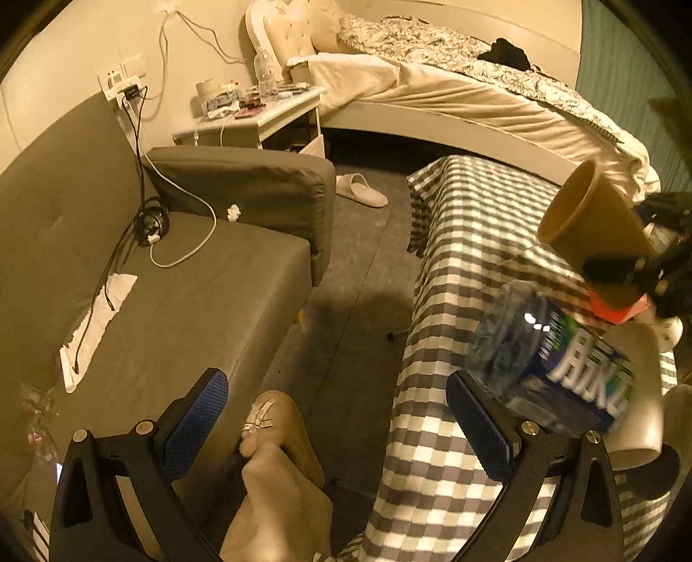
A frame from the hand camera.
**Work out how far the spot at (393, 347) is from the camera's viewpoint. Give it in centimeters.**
About 71.9 cm.

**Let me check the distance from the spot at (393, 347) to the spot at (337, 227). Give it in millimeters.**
516 mm or so.

